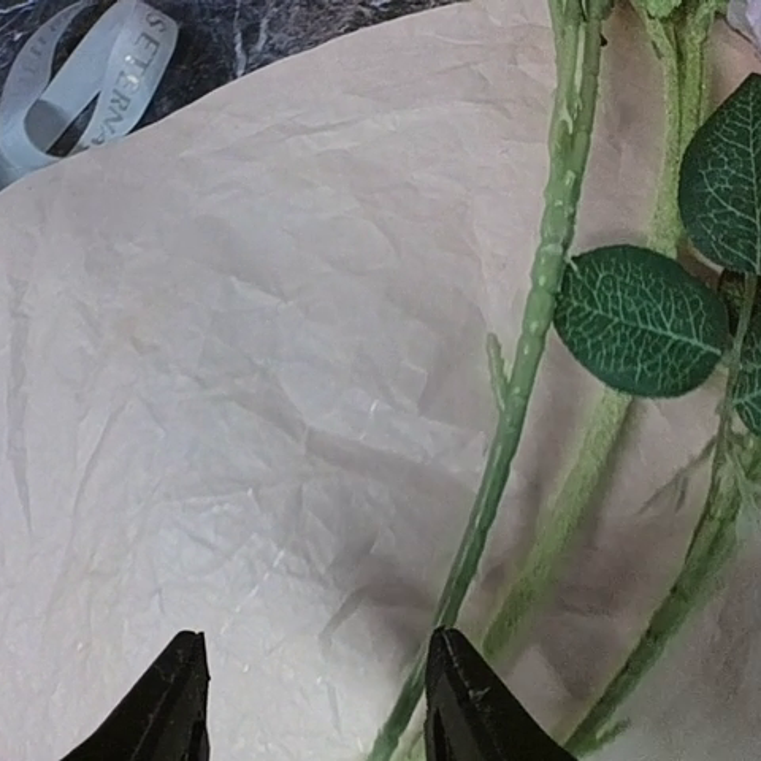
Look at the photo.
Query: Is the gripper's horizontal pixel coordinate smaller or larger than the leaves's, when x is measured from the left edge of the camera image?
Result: smaller
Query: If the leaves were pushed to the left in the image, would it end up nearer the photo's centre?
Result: yes
